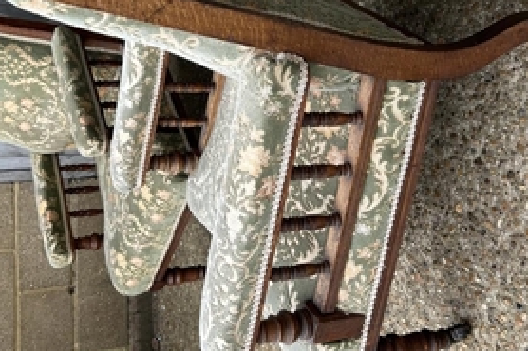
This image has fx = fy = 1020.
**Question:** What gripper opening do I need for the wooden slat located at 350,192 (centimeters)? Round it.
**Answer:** About 3 centimeters across.

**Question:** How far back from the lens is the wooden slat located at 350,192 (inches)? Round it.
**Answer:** Somewhere near 62 inches.

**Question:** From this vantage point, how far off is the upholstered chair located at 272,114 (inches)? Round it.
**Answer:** That's 54 inches.

